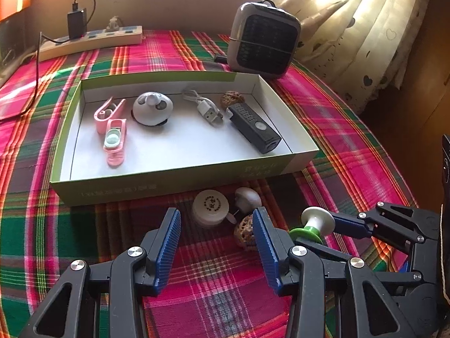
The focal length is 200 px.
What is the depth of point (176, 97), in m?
0.244
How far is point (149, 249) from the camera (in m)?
0.077
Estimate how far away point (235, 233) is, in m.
0.140
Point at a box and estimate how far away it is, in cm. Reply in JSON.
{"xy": [186, 153], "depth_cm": 19.2}
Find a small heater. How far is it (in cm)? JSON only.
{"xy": [265, 32], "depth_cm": 27.0}
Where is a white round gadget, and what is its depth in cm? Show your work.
Pixel: (211, 205)
Edge pixels: (196, 221), (223, 194)
Span in pixels = √((223 − 196)² + (221 − 194)²) = 38 px
True span ≈ 2.9 cm
Distance = focal length × true span / span in pixels = 200 × 2.9 / 38 = 15.3 cm
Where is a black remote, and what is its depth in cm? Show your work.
Pixel: (247, 121)
Edge pixels: (230, 105), (274, 148)
Span in pixels = √((274 − 230)² + (148 − 105)²) = 62 px
True span ≈ 6.8 cm
Distance = focal length × true span / span in pixels = 200 × 6.8 / 62 = 21.9 cm
